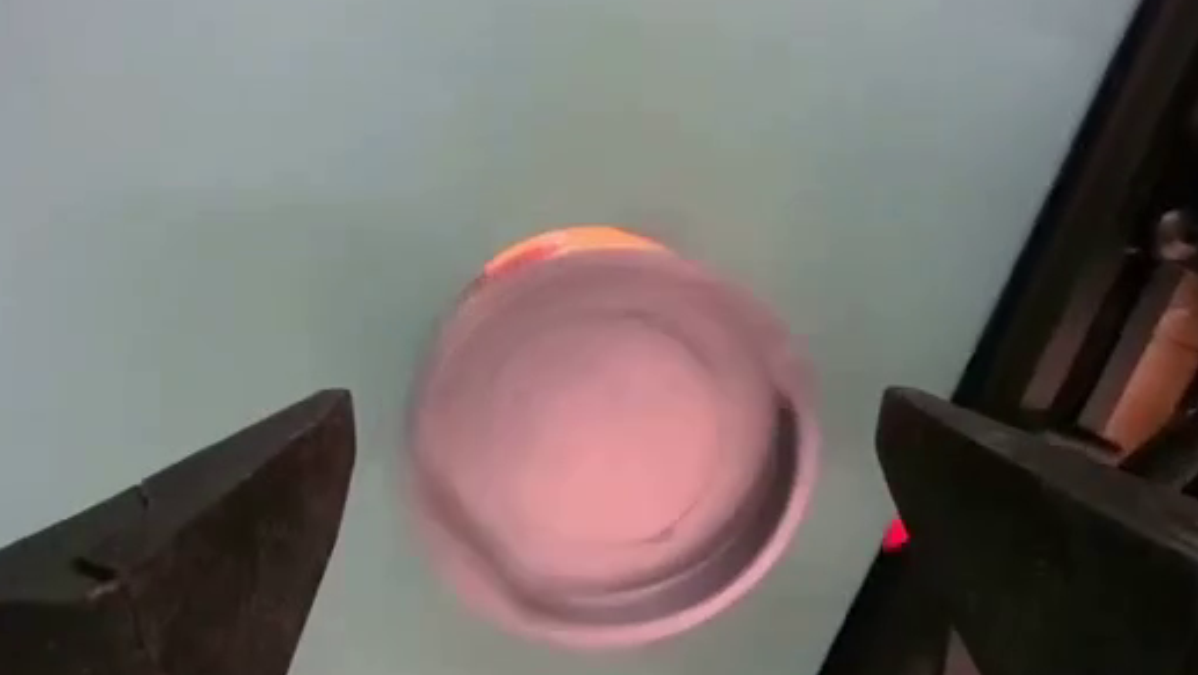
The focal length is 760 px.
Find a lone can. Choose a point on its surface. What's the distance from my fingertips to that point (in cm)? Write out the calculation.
Where the fingertips would meet: pixel (639, 435), depth ≈ 10.9 cm
Lone can: pixel (612, 434), depth ≈ 12.9 cm
Forward = object depth - fingertip depth = 12.9 - 10.9 = 2.0 cm
Right of the fingertips ≈ -0.3 cm
Down from the fingertips ≈ 0.3 cm
Distance = √(forward² + right² + down²) = √(2.0² + (-0.3)² + 0.3²) = 2.0 cm
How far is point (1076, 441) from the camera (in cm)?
13.8
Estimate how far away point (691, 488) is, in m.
0.132
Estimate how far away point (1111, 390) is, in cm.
13.9
